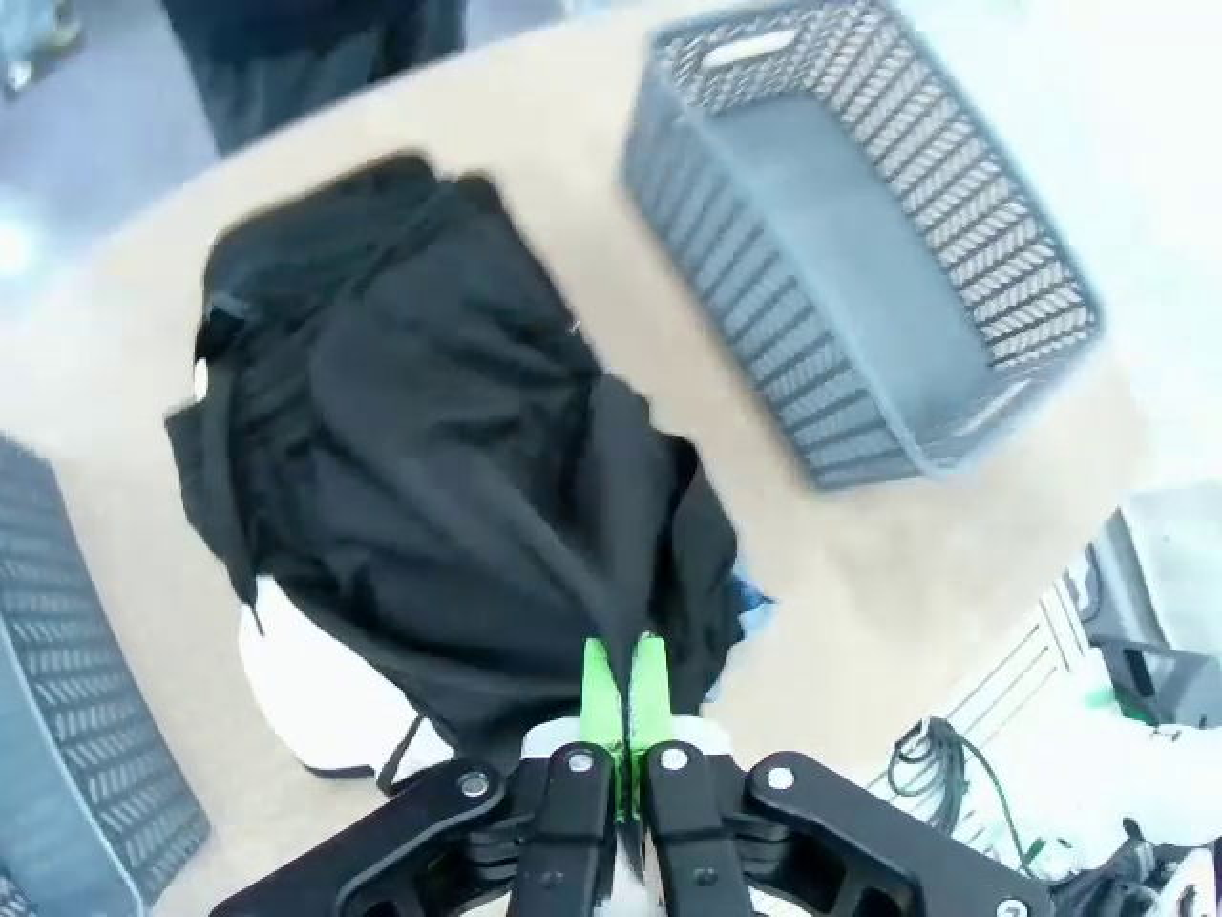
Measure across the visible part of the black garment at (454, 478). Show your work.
True size ≈ 16.8 cm
Opposite edges: (295, 600), (599, 368)
Apparent size = √((599 - 295)² + (600 - 368)²) = 382 px
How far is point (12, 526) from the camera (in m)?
0.275
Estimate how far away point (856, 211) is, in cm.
49.2
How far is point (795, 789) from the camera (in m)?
0.087
